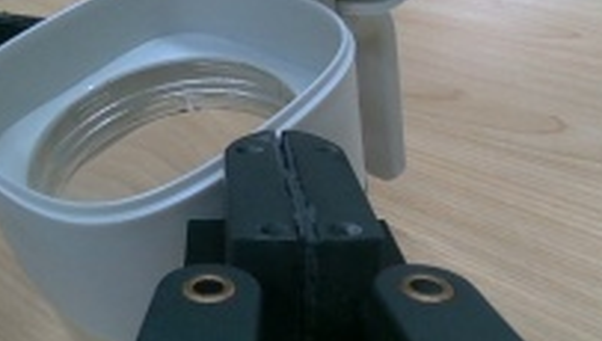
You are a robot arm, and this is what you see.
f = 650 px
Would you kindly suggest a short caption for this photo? Gripper at the rim of a white container
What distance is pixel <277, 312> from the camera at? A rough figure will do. Close to 8 cm.
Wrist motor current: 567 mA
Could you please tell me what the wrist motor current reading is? The wrist motor current is 567 mA.
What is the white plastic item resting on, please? A light wood-grain surface
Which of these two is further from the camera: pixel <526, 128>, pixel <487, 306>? Pixel <526, 128>.
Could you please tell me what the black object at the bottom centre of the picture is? A robot gripper
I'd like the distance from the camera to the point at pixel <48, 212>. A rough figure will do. It's about 9 cm away.
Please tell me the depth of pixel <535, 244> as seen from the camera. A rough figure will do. That's 21 cm.
